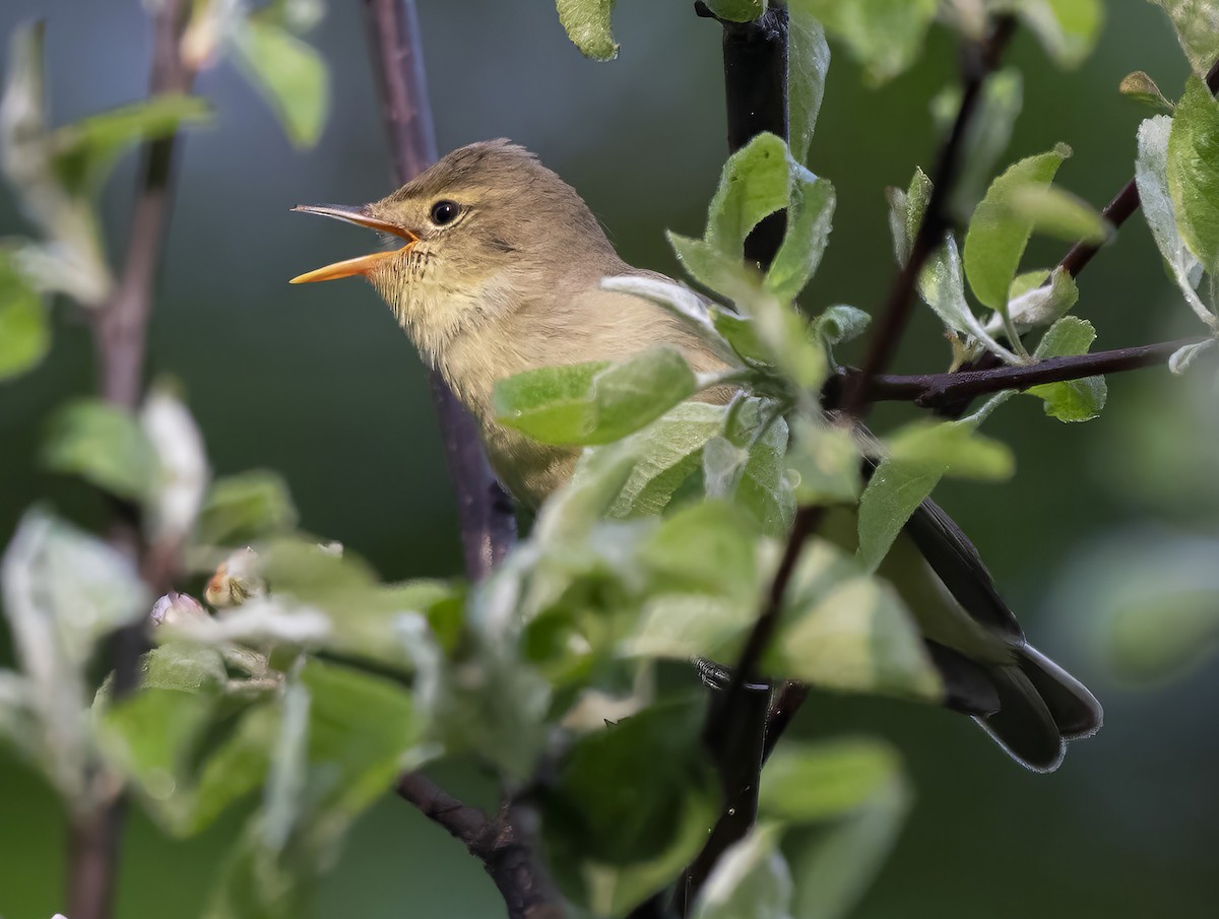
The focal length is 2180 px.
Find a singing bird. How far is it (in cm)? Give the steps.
Pixel: (554, 311)
Endpoints: (298, 207), (1090, 731)
Size in the image = √((1090 - 298)² + (731 - 207)²) = 950 px
Real size ≈ 12.8 cm
Distance from the camera = focal length × real size / size in the image = 2180 × 12.8 / 950 = 29.4 cm
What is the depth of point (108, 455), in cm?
12.6
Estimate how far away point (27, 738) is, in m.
0.131
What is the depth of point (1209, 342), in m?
0.173
